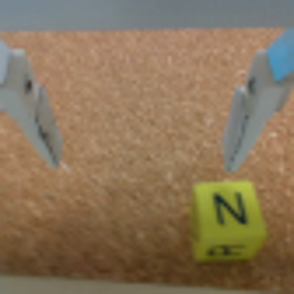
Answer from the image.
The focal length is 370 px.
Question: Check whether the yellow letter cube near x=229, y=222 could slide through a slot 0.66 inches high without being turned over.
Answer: no

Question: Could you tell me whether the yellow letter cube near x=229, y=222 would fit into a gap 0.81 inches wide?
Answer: no

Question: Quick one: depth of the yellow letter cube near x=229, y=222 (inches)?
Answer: I'd say 7.9 inches.

